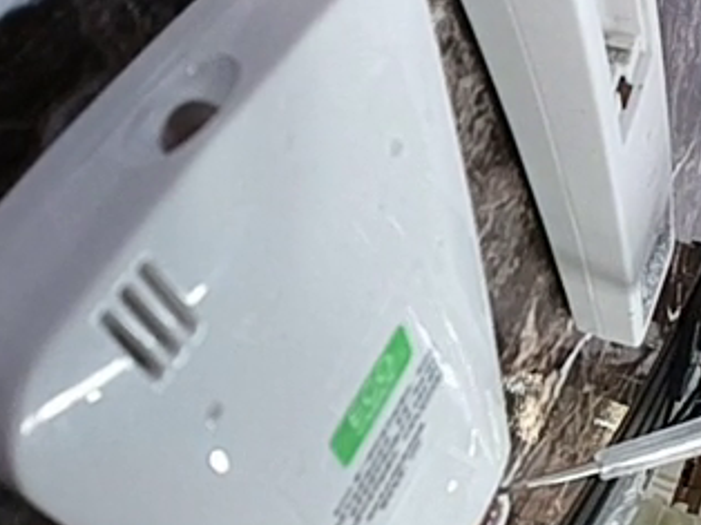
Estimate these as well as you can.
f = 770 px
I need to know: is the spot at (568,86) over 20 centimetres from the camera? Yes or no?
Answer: No
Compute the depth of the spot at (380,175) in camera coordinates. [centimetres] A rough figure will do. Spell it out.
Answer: Seven centimetres
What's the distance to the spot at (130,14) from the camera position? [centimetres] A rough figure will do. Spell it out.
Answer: Six centimetres
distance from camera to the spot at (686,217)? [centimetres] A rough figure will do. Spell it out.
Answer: Thirty-six centimetres
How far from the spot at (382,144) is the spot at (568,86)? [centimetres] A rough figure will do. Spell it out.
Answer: Six centimetres
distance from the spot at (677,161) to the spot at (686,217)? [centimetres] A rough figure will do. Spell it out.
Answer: Seven centimetres
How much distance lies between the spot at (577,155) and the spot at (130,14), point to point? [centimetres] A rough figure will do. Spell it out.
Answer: Nine centimetres
